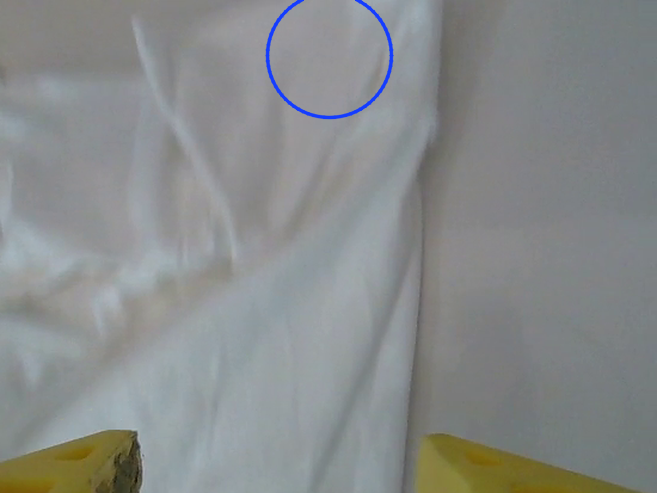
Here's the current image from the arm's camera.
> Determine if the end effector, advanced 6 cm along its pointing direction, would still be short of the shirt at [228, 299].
yes
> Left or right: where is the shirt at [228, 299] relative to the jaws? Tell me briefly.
To center on the shirt at [228, 299], the arm must translate left.
